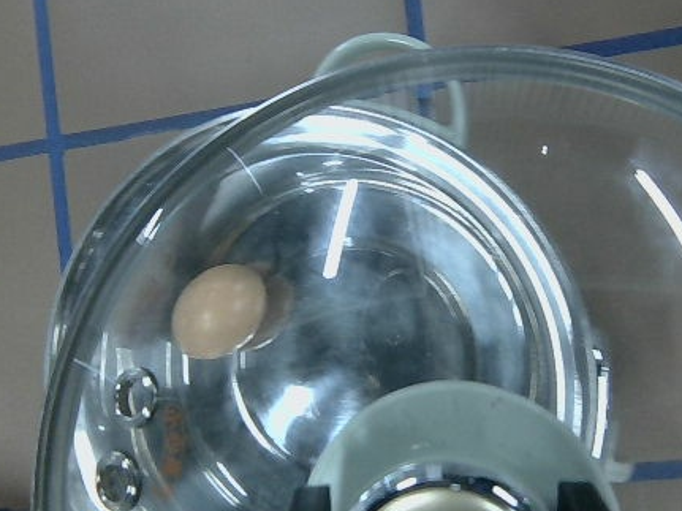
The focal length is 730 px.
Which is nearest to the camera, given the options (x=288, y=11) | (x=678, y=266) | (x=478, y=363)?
(x=478, y=363)

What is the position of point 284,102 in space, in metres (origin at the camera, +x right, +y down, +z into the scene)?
(-0.017, -0.046, 0.219)

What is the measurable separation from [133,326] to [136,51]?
29.2cm

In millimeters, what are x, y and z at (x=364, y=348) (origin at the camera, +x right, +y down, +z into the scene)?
(9, 35, 276)

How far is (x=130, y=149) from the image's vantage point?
47.5 centimetres

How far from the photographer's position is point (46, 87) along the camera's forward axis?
490mm

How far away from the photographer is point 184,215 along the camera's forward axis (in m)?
0.230

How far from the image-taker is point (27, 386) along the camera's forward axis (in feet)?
1.613

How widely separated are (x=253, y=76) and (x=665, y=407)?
0.308 metres

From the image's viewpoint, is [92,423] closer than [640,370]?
Yes

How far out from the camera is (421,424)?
157 mm

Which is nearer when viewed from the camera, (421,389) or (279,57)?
(421,389)

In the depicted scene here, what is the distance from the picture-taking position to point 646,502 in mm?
393

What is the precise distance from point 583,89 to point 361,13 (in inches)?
10.25

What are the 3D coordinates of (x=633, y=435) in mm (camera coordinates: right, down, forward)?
(162, 100, 395)

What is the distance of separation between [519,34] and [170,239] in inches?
10.60

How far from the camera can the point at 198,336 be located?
251 millimetres

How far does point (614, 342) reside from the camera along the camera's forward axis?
1.308 ft

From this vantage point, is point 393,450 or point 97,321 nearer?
point 393,450

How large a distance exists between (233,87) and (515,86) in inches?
10.97

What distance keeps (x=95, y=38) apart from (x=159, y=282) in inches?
12.02

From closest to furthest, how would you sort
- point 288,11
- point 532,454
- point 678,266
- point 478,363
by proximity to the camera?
point 532,454 → point 478,363 → point 678,266 → point 288,11

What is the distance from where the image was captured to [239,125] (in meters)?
0.221
